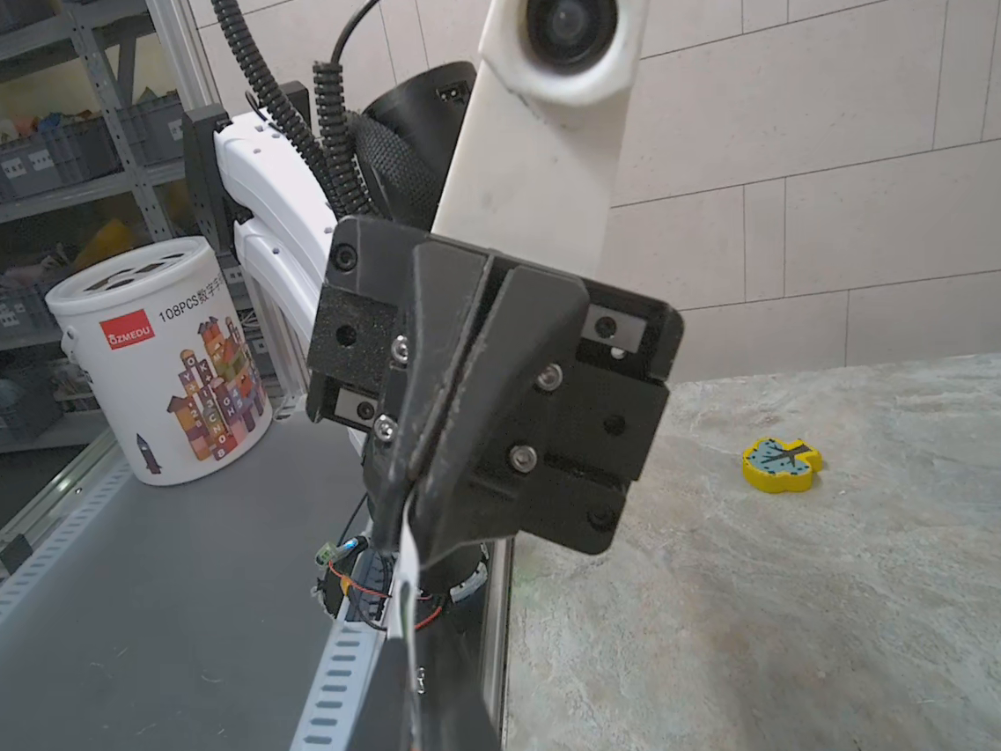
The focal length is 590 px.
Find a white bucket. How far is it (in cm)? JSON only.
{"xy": [145, 314], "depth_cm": 61.1}
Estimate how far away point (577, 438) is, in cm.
16.1
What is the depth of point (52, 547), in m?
0.646
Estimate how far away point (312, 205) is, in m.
0.353
